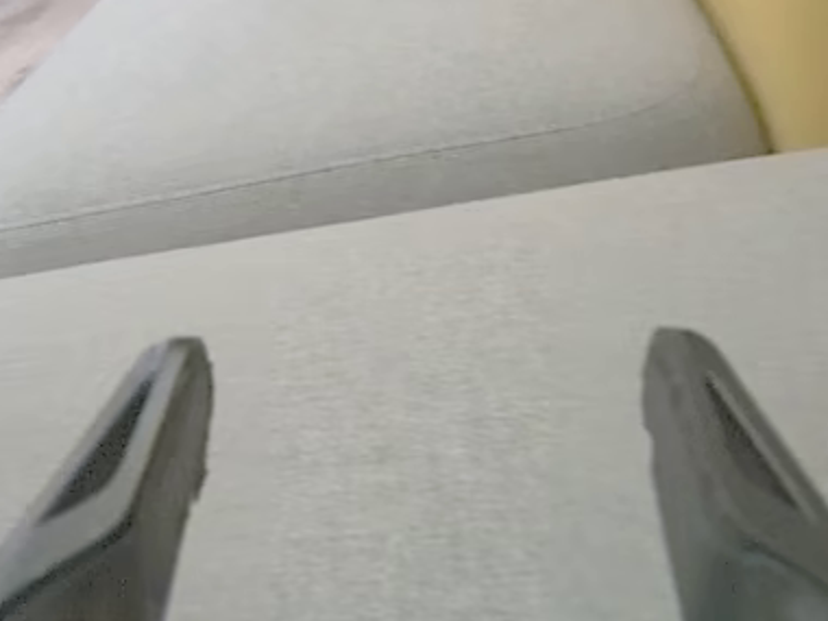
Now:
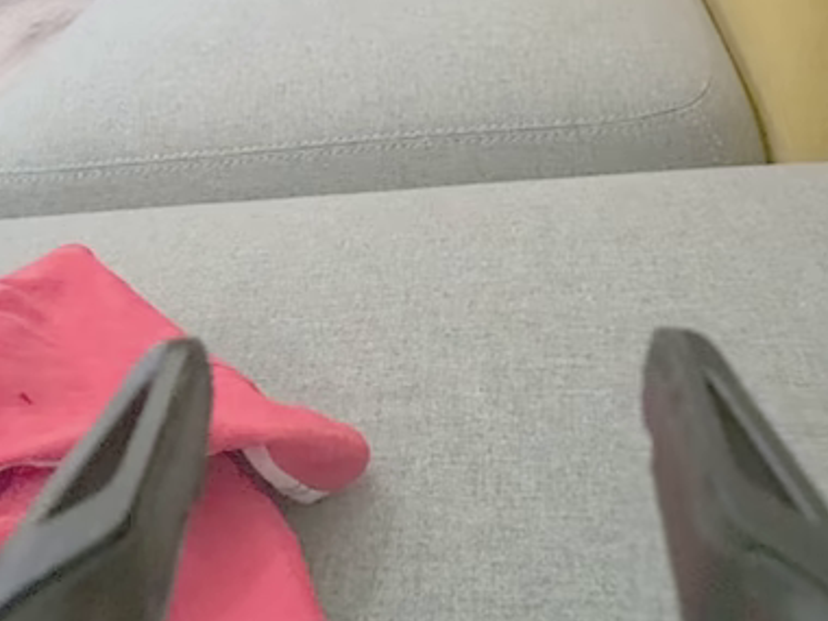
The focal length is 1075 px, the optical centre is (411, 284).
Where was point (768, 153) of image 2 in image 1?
[765, 141]
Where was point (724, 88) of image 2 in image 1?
[714, 74]
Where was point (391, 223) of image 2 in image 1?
[361, 258]
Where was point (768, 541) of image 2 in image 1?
on the gripper
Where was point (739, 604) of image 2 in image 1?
on the gripper
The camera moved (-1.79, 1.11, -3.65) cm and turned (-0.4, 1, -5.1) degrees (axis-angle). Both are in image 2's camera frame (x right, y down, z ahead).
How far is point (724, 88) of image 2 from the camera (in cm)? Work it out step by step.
In image 1: (714, 74)
Lens distortion: small
Corrected for the turn = (714, 74) rotated by (0.4, -1, 5.1) degrees = (712, 94)
Shift in x = 712 - 724 = -12 px
Pixels from centre = 712 - 411 = 301 px
Depth = (focal length × move right - pixels from centre × move ahead) / shift = (1075 × (-1.79) - 301 × (-3.65)) / (-12) = (-1924.25 - (-1098.65)) / (-12) = -825.6 / (-12) = 68.8 cm
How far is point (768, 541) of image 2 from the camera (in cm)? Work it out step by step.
In image 1: it moves with the camera, so can't triangulate
Depth ≈ 8.0 cm
